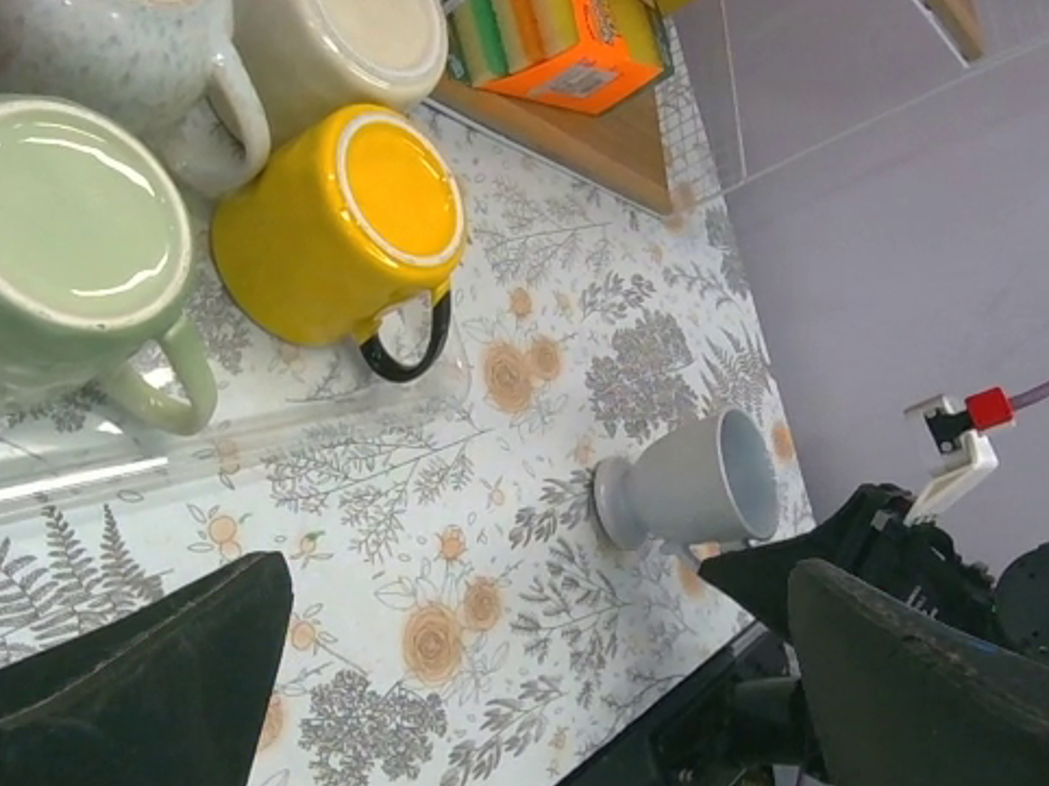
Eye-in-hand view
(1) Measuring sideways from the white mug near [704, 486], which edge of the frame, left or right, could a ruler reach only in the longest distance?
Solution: left
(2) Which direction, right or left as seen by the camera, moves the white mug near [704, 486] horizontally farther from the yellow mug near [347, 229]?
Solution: right
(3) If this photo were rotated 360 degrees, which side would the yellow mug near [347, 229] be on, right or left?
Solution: left
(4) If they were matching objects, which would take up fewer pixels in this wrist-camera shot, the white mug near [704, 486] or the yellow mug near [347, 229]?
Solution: the white mug
